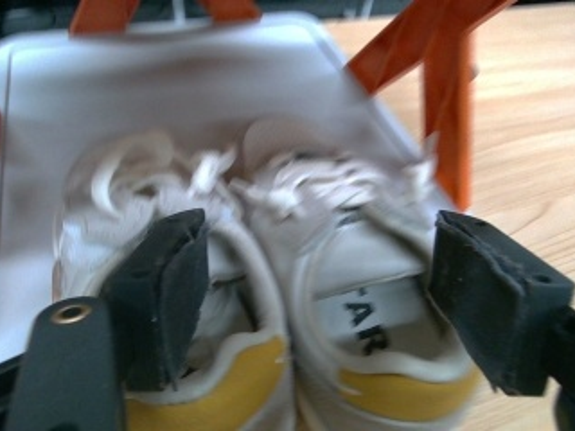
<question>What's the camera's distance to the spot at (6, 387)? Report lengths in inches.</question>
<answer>2.3</answer>
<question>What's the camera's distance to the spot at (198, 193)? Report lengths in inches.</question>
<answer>5.1</answer>
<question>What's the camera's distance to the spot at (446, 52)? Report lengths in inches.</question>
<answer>7.7</answer>
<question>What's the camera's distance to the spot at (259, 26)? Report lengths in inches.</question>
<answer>12.6</answer>
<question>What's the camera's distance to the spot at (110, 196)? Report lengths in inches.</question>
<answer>5.0</answer>
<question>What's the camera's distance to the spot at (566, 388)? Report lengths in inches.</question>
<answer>2.5</answer>
